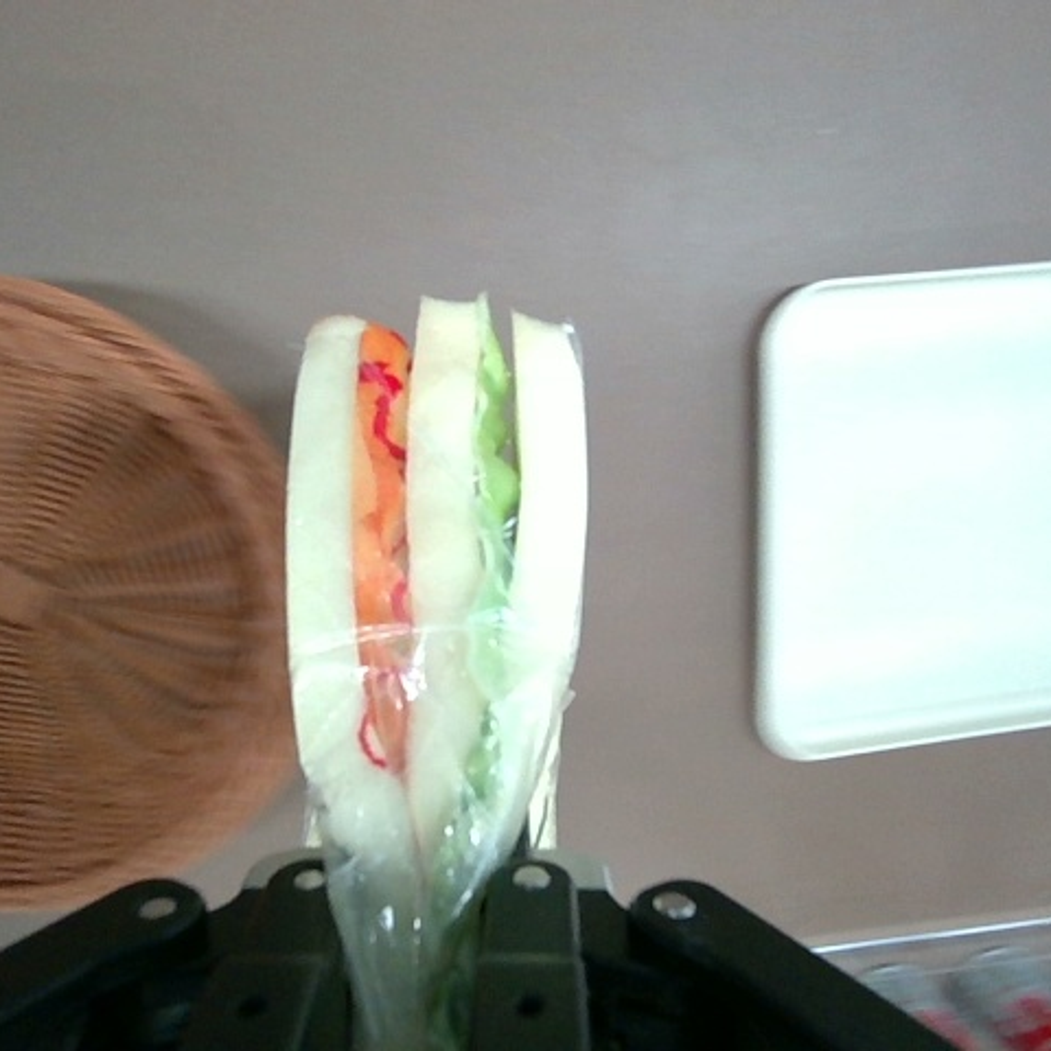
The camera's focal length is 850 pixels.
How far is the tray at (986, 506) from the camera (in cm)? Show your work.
True size ≈ 26.6 cm
Edges: (979, 270), (979, 734)
Size in pixels = 734 - 270 = 464 px
Distance = focal length · true size / size in pixels = 850 · 26.6 / 464 = 48.7 cm
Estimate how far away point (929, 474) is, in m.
0.456
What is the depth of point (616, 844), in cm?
49.9
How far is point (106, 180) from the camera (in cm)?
37.1
